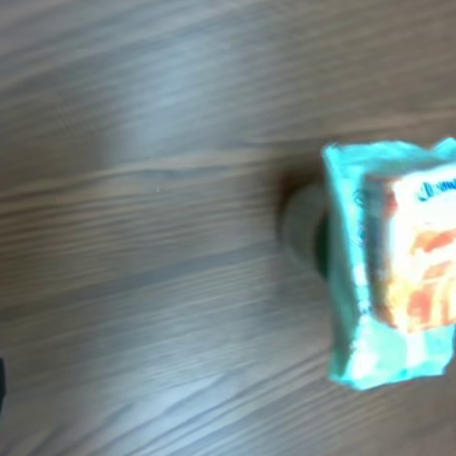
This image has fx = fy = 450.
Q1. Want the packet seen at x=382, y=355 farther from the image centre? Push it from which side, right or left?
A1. left

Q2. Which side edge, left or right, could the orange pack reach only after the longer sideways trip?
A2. left

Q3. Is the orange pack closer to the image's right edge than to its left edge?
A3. yes

